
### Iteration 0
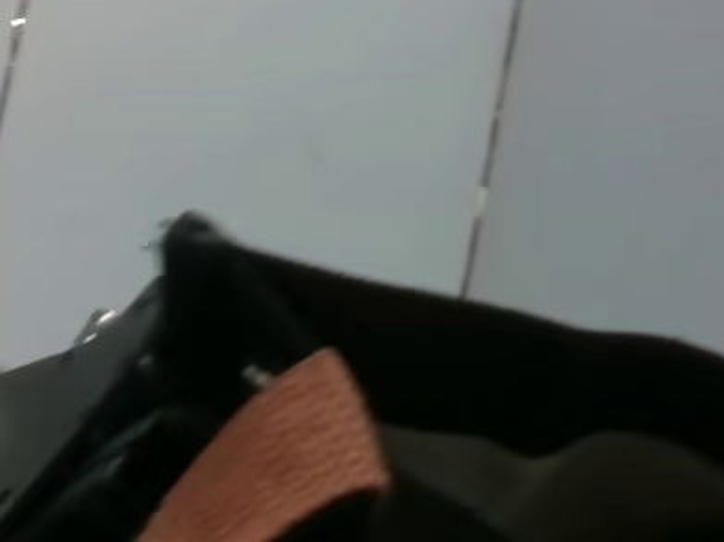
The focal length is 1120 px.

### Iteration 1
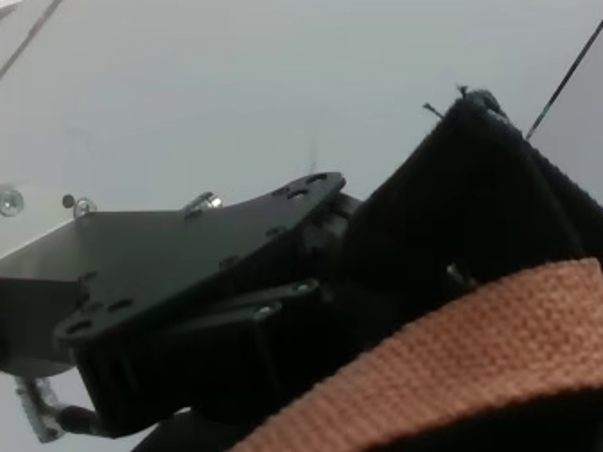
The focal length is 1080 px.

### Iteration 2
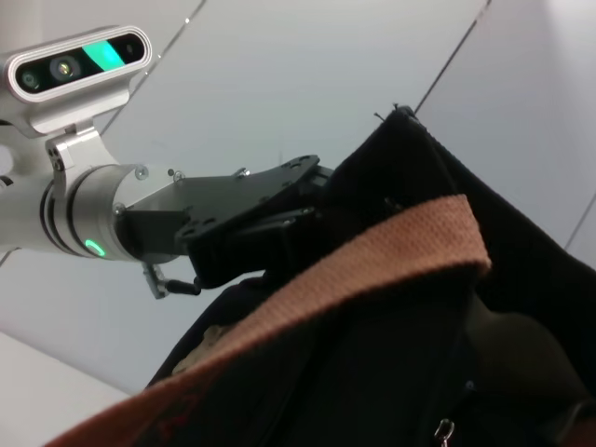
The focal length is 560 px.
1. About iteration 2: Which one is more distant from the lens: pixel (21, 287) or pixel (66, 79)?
Pixel (21, 287)
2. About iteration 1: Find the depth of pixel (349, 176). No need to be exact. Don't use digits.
Nine hundred sixteen millimetres
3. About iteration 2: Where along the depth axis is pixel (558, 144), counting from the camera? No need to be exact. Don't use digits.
Seven hundred fifty-five millimetres
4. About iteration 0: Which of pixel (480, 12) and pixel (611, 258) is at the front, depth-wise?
Pixel (611, 258)
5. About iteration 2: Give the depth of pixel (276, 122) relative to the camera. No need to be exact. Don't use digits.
Eight hundred seventy-nine millimetres
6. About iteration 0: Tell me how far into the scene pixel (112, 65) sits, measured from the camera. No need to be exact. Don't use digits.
Eight hundred twenty-nine millimetres
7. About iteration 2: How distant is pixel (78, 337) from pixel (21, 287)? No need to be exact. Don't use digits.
One hundred seven millimetres
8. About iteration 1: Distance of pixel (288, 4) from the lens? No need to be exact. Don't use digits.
Eight hundred seventy-four millimetres
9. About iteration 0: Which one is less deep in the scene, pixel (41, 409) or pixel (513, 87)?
Pixel (41, 409)
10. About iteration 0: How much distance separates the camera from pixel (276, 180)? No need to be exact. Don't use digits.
Eight hundred eighty-seven millimetres
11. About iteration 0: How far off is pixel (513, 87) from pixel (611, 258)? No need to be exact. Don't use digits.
Two hundred eleven millimetres
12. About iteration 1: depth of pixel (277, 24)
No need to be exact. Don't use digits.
Eight hundred seventy-two millimetres
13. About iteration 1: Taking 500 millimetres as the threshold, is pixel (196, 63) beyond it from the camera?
Yes
